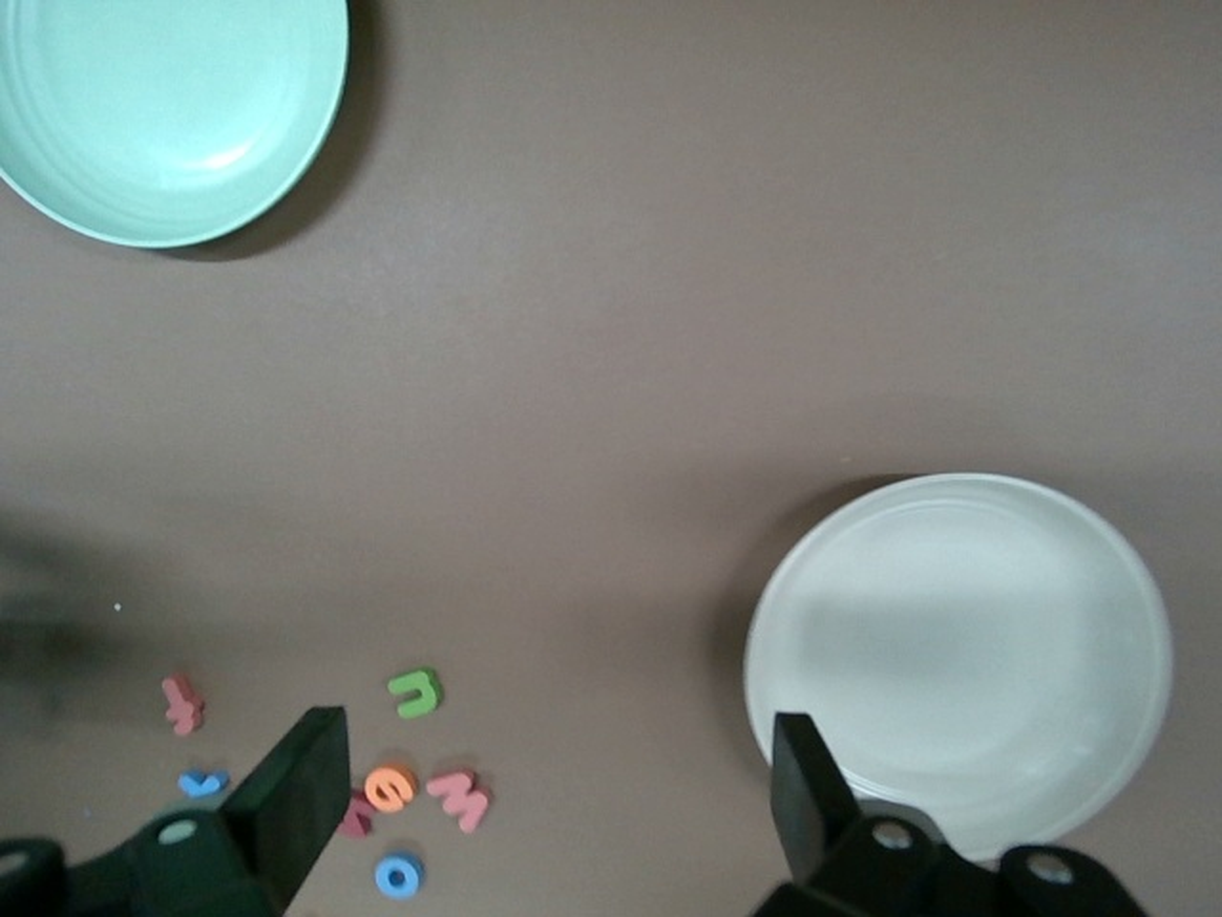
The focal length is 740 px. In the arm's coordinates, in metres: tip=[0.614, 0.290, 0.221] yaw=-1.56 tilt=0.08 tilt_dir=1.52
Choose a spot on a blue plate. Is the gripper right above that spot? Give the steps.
Blue plate: pixel (163, 119)
Going straight down, the gripper lands at: (627, 528)
Error right in the image ~ -0.229 m
Error up in the image ~ 0.210 m
Image right, in the arm's axes = (cos(yaw), sin(yaw)) = (cos(-1.56), sin(-1.56)) = (0.011, -1.000)
Image up, in the arm's axes = (-sin(yaw), cos(yaw)) = (1.000, 0.011)
Move = error right * image right + error up * image up = -0.229 * (0.011, -1.000) + 0.210 * (1.000, 0.011) = (0.207, 0.231) m
New position = tip + move = (0.614, 0.290) + (0.207, 0.231) = (0.821, 0.521) m
Length of the move = sqrt(0.207**2 + 0.231**2) = 0.310 m
Lined up (within 0.02 m)? 0.310 >= 0.02, so no
